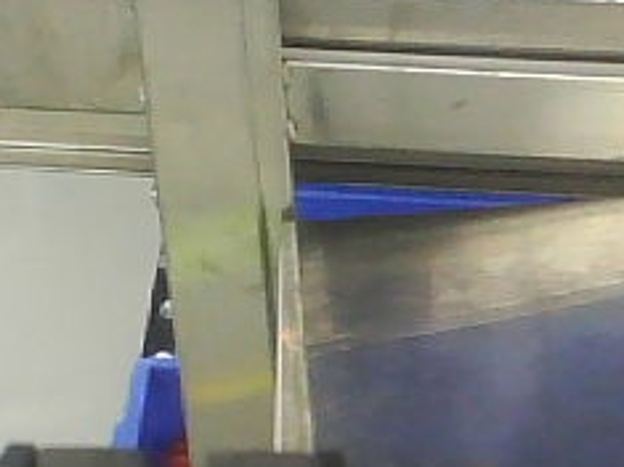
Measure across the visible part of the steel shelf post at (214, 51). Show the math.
Actual size ≈ 6.1 cm
Opposite edges: (145, 60), (279, 43)
Size in pixels = √((279 - 145)² + (60 - 43)²) = 135 px
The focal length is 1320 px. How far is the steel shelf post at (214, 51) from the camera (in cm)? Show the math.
Depth = focal length × actual size / size in pixels = 1320 × 6.1 / 135 = 59.6 cm
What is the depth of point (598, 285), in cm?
51.4
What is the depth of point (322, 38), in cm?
63.4
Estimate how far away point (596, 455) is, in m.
0.400
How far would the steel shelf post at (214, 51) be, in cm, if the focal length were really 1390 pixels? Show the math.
Depth = focal length × actual size / size in pixels = 1390 × 6.1 / 135 = 62.8 cm
